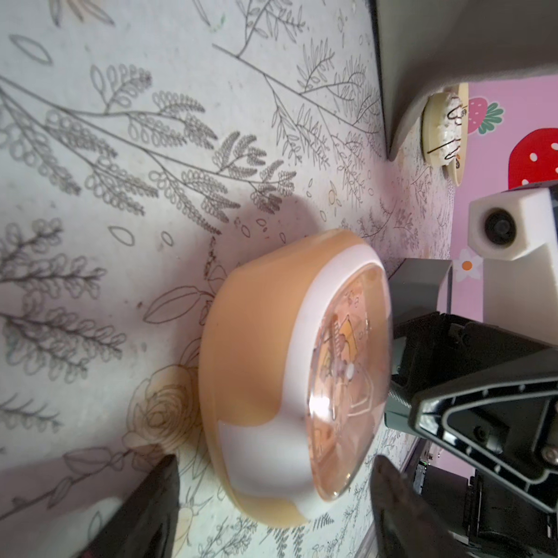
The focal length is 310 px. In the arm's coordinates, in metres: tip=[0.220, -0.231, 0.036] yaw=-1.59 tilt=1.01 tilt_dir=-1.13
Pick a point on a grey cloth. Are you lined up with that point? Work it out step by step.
Grey cloth: at (445, 41)
Spot straight below the gripper: (278, 466)
Error right in the picture ≈ 0.158 m
Error up in the picture ≈ 0.187 m
Picture right, in the arm's axes = (cos(yaw), sin(yaw)) = (cos(-1.59), sin(-1.59)) = (-0.019, -1.000)
Picture up, in the arm's axes = (-sin(yaw), cos(yaw)) = (1.000, -0.019)
Move = error right * picture right + error up * picture up = 0.158 * (-0.019, -1.000) + 0.187 * (1.000, -0.019) = (0.184, -0.162) m
Goal = tip + move = (0.220, -0.231) + (0.184, -0.162) = (0.404, -0.393) m
Distance to move = sqrt(0.184^2 + (-0.162)^2) = 0.245 m
Lined up (within 0.02 m)? 0.245 >= 0.02, so no
